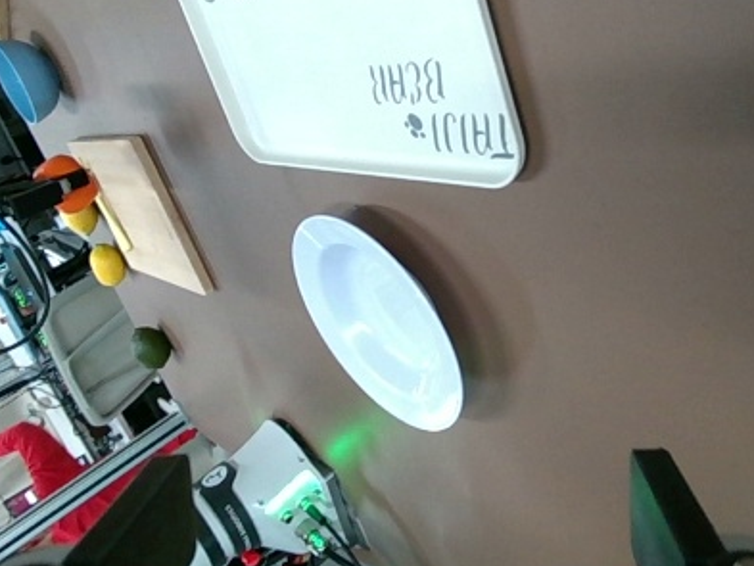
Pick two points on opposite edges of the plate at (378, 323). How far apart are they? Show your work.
True size ~ 21.6 cm
Edges: (304, 223), (453, 423)
Size in the image = sqrt((453 - 304)**2 + (423 - 223)**2) = 249 px
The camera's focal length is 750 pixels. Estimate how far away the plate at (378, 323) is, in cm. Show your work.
Distance = focal length * true size / size in the image = 750 * 21.6 / 249 = 65.1 cm
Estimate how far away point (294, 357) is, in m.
0.941
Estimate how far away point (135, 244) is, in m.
1.193
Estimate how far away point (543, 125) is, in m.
0.443
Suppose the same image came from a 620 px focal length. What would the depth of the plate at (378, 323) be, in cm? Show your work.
Distance = focal length * true size / size in the image = 620 * 21.6 / 249 = 53.8 cm
